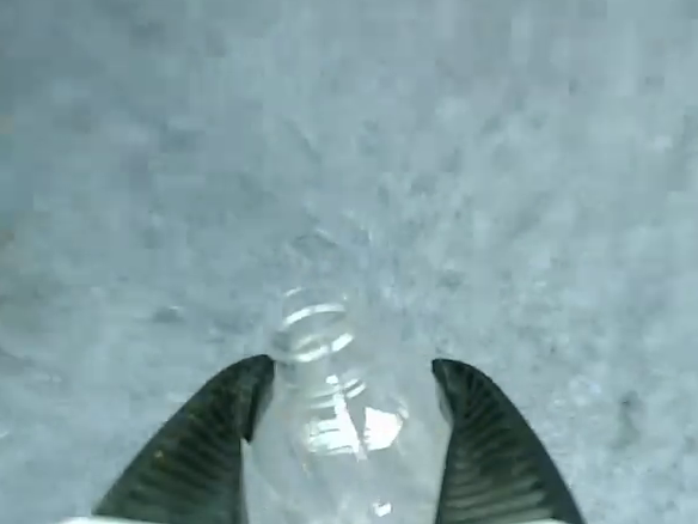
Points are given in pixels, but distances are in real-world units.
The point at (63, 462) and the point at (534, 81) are 8.8 in apart.
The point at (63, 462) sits 8.4 in from the camera.
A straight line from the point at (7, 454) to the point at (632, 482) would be 9.8 in long.
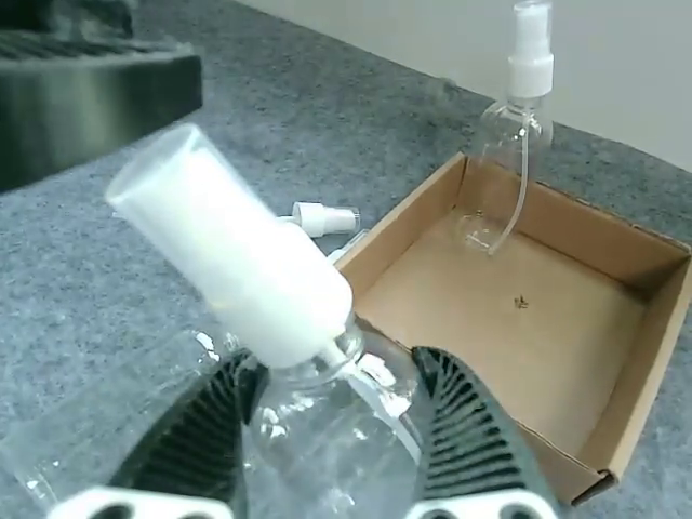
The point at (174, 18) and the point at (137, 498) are 21.8 in apart.
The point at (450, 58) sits 17.8 in from the camera.
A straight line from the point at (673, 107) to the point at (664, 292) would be 7.0 in long.
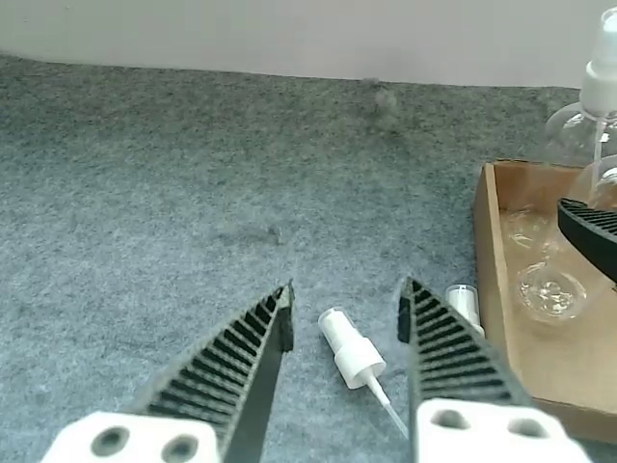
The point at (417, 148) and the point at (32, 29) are 15.1 in apart.
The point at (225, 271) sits 10.9 in from the camera.
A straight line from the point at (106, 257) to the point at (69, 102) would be 7.6 in long.
